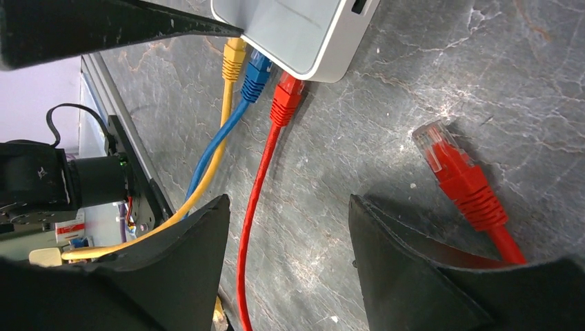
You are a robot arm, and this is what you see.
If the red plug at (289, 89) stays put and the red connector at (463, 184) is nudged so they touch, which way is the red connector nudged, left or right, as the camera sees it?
Left.
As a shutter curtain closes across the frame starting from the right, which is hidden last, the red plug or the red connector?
The red plug.
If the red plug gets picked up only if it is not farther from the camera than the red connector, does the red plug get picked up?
No.
